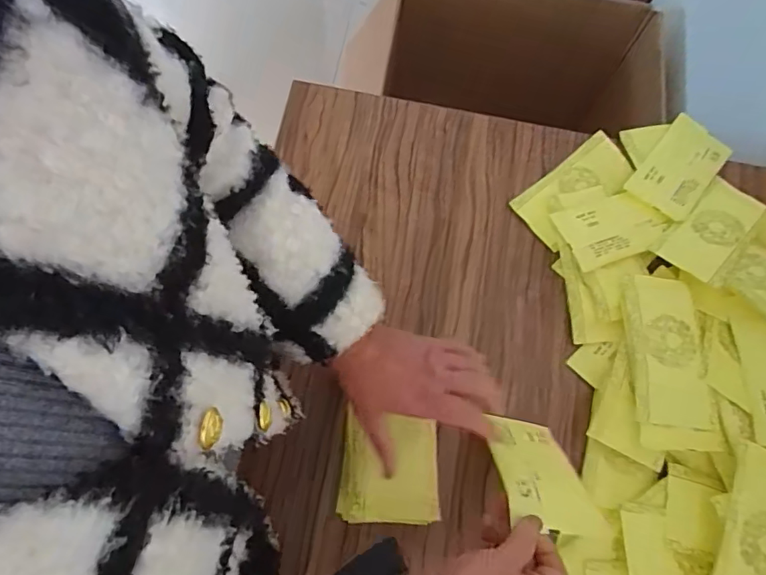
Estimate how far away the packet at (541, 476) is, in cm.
49.5
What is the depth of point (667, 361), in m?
0.569
